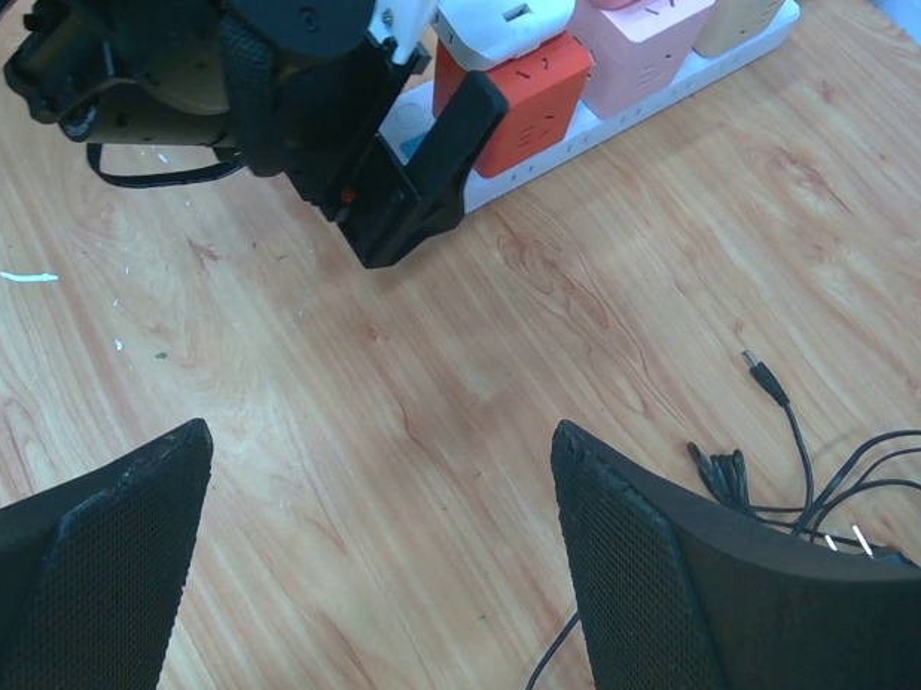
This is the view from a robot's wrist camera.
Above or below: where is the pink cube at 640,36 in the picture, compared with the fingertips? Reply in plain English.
The pink cube at 640,36 appears above the fingertips in the picture.
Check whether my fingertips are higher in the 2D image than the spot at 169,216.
No.
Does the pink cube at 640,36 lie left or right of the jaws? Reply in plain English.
The pink cube at 640,36 is positioned to the gripper's right.
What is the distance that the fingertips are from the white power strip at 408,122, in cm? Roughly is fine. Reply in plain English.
The Euclidean distance from the gripper fingertips to the white power strip at 408,122 is 27 cm.
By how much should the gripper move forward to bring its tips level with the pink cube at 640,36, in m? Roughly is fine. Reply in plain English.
The forward distance from the fingertips along the approach axis to the pink cube at 640,36 is 0.25 m.
